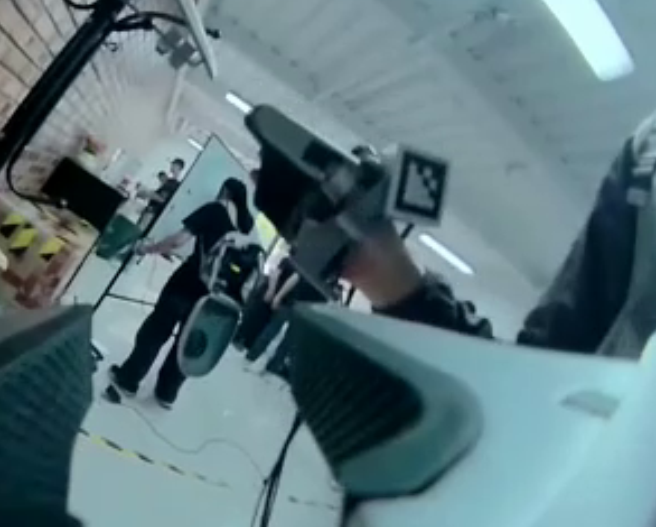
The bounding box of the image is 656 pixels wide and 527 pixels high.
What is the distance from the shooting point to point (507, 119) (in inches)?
89.37

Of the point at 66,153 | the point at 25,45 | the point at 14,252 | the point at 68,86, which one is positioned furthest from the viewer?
the point at 66,153

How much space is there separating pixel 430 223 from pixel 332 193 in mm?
84

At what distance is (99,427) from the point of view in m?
1.607

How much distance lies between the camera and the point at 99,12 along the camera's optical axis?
332 millimetres

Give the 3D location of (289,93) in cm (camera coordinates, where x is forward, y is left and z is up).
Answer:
(316.5, 30.4, 169.9)

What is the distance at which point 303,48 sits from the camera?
2.581m

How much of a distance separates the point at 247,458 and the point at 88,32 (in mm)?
2632

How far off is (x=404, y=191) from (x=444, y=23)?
2135 millimetres

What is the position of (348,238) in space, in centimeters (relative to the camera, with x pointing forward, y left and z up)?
(29.7, -1.7, 2.0)

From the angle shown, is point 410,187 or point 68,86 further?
point 68,86

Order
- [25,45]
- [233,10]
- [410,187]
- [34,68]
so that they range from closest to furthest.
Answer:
1. [410,187]
2. [25,45]
3. [34,68]
4. [233,10]

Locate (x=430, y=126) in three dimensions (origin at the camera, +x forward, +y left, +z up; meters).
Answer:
(2.956, -0.962, 1.132)

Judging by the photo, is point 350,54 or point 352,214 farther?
point 350,54

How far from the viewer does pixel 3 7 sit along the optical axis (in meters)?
0.309

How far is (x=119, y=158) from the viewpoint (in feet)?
6.684

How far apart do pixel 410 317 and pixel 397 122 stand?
3.172 metres

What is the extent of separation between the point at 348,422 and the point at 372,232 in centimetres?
21.9

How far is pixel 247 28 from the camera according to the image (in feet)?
8.436

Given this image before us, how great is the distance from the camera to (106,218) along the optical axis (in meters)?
1.425

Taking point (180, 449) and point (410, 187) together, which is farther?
point (180, 449)

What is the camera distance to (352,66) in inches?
101.17

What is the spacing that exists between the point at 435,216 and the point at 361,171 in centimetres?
7.1
